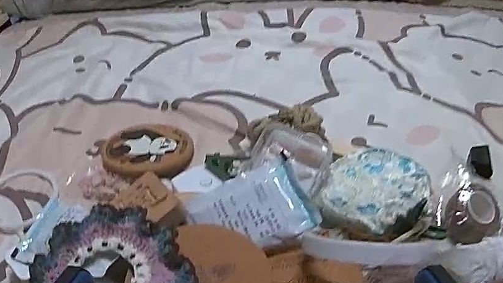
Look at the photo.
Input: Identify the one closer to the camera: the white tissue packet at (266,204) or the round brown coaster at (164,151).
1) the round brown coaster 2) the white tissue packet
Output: 2
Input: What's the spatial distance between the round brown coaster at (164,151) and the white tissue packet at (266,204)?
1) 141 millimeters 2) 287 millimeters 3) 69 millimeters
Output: 1
